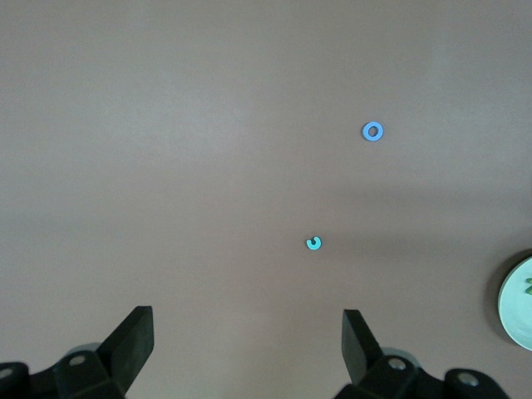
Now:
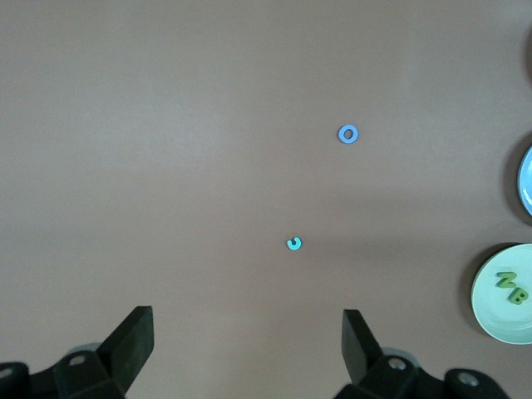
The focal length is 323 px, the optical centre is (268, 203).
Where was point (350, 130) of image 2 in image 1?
[375, 128]
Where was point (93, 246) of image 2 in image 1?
[111, 241]
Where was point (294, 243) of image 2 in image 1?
[314, 243]
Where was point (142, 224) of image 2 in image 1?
[160, 220]
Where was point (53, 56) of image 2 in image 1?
[74, 49]
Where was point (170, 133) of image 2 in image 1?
[190, 128]
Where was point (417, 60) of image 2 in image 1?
[449, 53]
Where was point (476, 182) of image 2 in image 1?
[507, 183]
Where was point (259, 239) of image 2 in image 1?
[278, 238]
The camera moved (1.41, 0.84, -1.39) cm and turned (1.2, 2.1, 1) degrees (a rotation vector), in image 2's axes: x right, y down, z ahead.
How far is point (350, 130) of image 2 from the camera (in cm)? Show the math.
Same point in image 1: (375, 128)
Lens distortion: small
With the camera's turn undone = (375, 128) rotated by (-1.2, -2.1, -1) degrees = (360, 134)
Disparity in x = 360 - 350 = 10 px
Pixels from centre = 360 - 268 = 92 px
Depth = (focal length * move right - pixels from centre * move ahead) / disparity = (323 * 1.41 - 92 * (-1.39)) / 10 = (455.43 - (-127.88)) / 10 = 583.31 / 10 = 58.3 cm
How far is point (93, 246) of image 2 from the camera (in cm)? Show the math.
Same point in image 1: (111, 241)
Lens distortion: small
With the camera's turn undone = (111, 241) rotated by (-1.2, -2.1, -1) degrees = (96, 252)
Disparity in y = 252 - 246 = 6 px, too small to triangulate
Depth ≈ 61.5 cm
